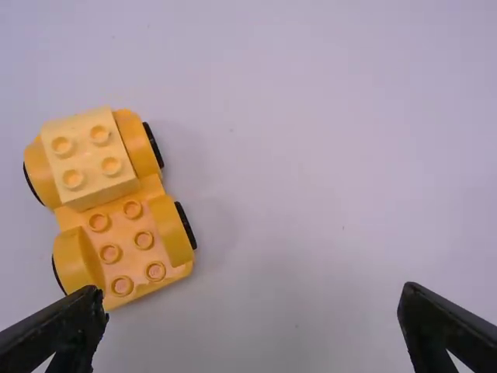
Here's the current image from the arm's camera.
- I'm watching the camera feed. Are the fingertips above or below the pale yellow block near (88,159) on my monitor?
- In the camera image, the fingertips are below the pale yellow block near (88,159).
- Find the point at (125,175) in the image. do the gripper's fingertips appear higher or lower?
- The gripper's fingertips are lower in the image.
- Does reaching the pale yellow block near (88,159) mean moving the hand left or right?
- Left.
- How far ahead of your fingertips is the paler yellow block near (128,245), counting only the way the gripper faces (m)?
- Looks like 0.046 meters.
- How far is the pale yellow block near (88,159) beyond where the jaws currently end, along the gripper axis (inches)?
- About 2.2 inches along the axis.
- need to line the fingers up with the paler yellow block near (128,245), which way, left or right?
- Left, as far as I can tell.
